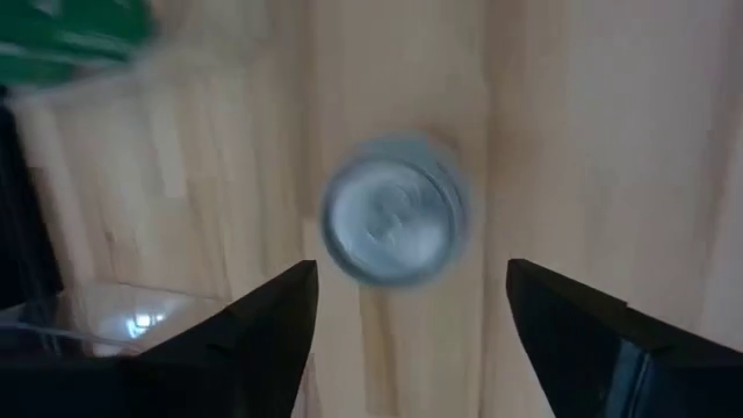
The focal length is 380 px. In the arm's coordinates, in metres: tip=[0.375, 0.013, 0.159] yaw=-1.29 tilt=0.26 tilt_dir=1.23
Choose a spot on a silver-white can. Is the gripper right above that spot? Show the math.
Silver-white can: pixel (396, 207)
Going straight down, the gripper lands at: (420, 244)
Offset right in the picture ≈ -0.009 m
Offset up in the picture ≈ 0.014 m
Picture right, in the arm's axes = (cos(yaw), sin(yaw)) = (cos(-1.29), sin(-1.29)) = (0.277, -0.961)
Picture up, in the arm's axes = (-sin(yaw), cos(yaw)) = (0.961, 0.277)
Move = offset right × picture right + offset up × picture up = -0.009 × (0.277, -0.961) + 0.014 × (0.961, 0.277) = (0.011, 0.013) m
New position = tip + move = (0.375, 0.013) + (0.011, 0.013) = (0.386, 0.026) m
Distance to move = √(0.011² + 0.013²) = 0.017 m
Lined up (within 0.02 m)? 0.017 < 0.02, so yes
